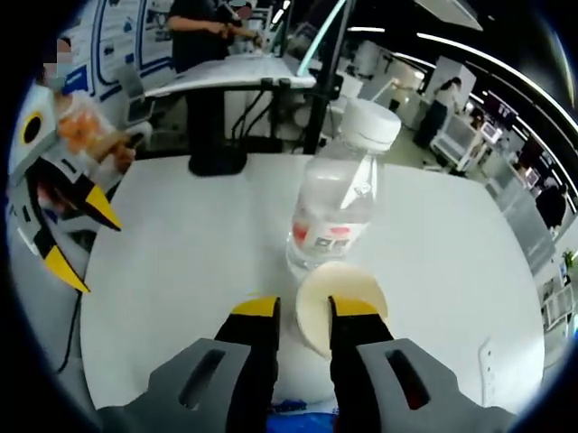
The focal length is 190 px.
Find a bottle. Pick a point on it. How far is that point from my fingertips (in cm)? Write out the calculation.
Where the fingertips would meet: at (314, 288), depth ≈ 12.8 cm
Bottle: at (338, 193), depth ≈ 11.0 cm
Ahead = object depth − fingertip depth = 11.0 − 12.8 = -1.8 cm
Right of the fingertips ≈ 1.2 cm
Down from the fingertips ≈ -6.5 cm
Total distance = √(ahead² + right² + down²) = √((-1.8)² + 1.2² + (-6.5)²) = 6.9 cm
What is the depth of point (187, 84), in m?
0.193
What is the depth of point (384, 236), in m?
0.261
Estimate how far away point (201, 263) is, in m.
0.189
